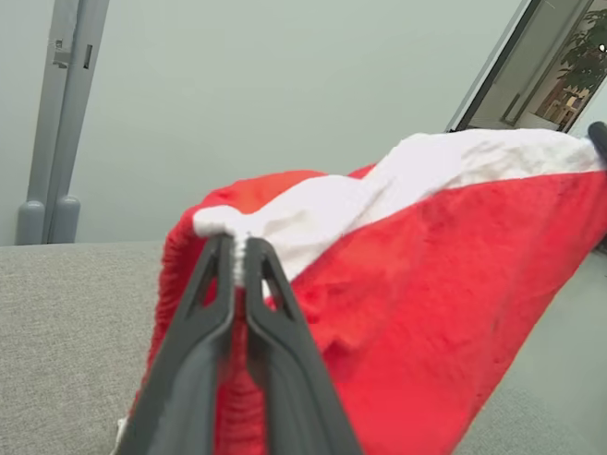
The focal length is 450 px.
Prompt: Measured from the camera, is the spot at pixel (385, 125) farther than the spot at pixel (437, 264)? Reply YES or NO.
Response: YES

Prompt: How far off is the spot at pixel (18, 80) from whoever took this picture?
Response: The depth is 550 mm.

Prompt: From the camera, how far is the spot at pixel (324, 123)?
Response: Looks like 991 mm.

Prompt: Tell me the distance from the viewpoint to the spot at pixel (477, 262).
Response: Roughly 196 mm from the viewpoint.

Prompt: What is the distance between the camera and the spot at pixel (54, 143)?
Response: Estimated at 634 mm.

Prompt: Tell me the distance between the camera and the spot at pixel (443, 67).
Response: The depth is 1136 mm.

